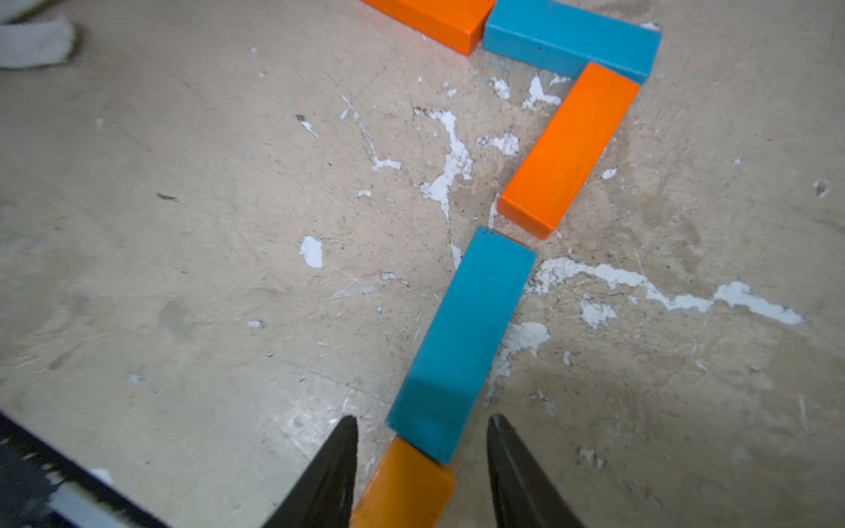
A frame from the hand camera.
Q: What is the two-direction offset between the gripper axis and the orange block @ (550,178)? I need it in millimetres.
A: right: 61 millimetres; up: 59 millimetres
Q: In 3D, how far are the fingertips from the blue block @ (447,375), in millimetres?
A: 30 millimetres
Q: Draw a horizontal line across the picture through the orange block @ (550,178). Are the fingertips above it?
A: no
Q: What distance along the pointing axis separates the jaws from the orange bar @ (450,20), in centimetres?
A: 15 centimetres
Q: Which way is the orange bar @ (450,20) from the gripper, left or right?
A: right
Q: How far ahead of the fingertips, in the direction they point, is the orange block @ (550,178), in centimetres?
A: 8 centimetres
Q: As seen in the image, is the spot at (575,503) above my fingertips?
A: no
